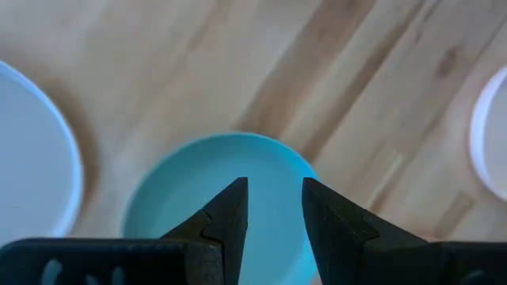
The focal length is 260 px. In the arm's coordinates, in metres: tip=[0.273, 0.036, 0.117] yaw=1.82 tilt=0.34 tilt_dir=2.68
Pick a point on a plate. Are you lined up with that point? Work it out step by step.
Plate: pixel (226, 157)
Where the gripper would land: (236, 153)
Offset right in the image ≈ -0.009 m
Offset up in the image ≈ -0.003 m
Image right, in the arm's axes = (cos(yaw), sin(yaw)) = (cos(1.82), sin(1.82)) = (-0.247, 0.969)
Image up, in the arm's axes = (-sin(yaw), cos(yaw)) = (-0.969, -0.247)
Move = offset right · image right + offset up · image up = -0.009 · (-0.247, 0.969) + (-0.003) · (-0.969, -0.247) = (0.005, -0.008) m
Goal = tip + move = (0.273, 0.036) + (0.005, -0.008) = (0.278, 0.028) m
Length of the move = √(0.005² + (-0.008)²) = 0.009 m
Lined up (within 0.02 m)? 0.009 < 0.02, so yes
